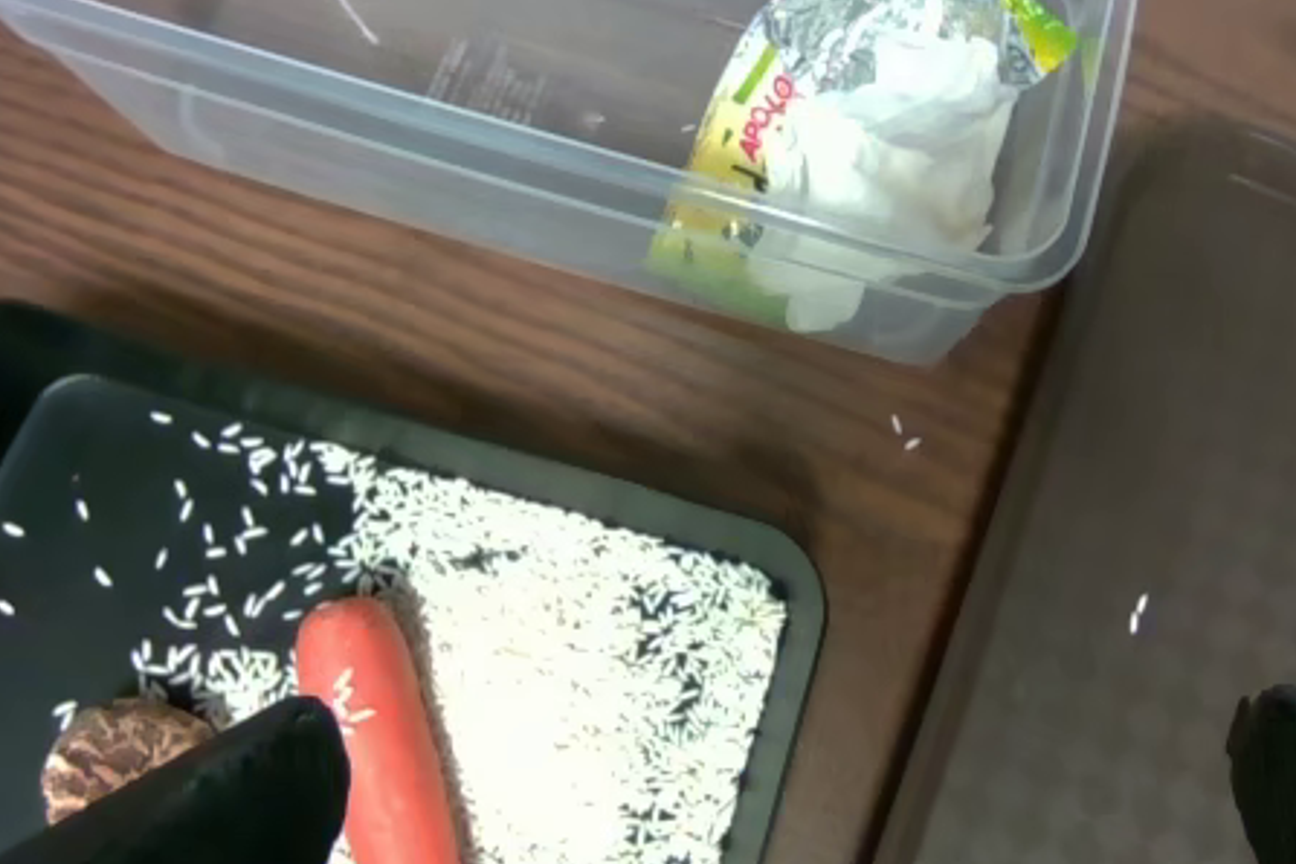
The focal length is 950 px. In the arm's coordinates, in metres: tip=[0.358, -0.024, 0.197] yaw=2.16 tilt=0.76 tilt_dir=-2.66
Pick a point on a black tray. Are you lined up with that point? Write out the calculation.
Black tray: at (4, 424)
Going straight down, the gripper lands at: (718, 715)
Error right in the picture ≈ -0.223 m
Error up in the picture ≈ 0.083 m
Picture right, in the arm's axes = (cos(yaw), sin(yaw)) = (cos(2.16), sin(2.16)) = (-0.556, 0.831)
Picture up, in the arm's axes = (-sin(yaw), cos(yaw)) = (-0.831, -0.556)
Move = error right * picture right + error up * picture up = -0.223 * (-0.556, 0.831) + 0.083 * (-0.831, -0.556) = (0.055, -0.231) m
Target = tip + move = (0.358, -0.024) + (0.055, -0.231) = (0.413, -0.255) m
Distance to move = sqrt(0.055^2 + (-0.231)^2) = 0.237 m
Lined up (within 0.02 m)? 0.237 >= 0.02, so no
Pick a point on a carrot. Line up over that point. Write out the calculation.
Carrot: at (358, 674)
Going straight down, the gripper lands at: (718, 715)
Error right in the picture ≈ -0.099 m
Error up in the picture ≈ 0.010 m
Picture right, in the arm's axes = (cos(yaw), sin(yaw)) = (cos(2.16), sin(2.16)) = (-0.556, 0.831)
Picture up, in the arm's axes = (-sin(yaw), cos(yaw)) = (-0.831, -0.556)
Move = error right * picture right + error up * picture up = -0.099 * (-0.556, 0.831) + 0.010 * (-0.831, -0.556) = (0.047, -0.088) m
Target = tip + move = (0.358, -0.024) + (0.047, -0.088) = (0.405, -0.112) m
Distance to move = sqrt(0.047^2 + (-0.088)^2) = 0.100 m
Already lined up (within 0.02 m)? 0.100 >= 0.02, so no
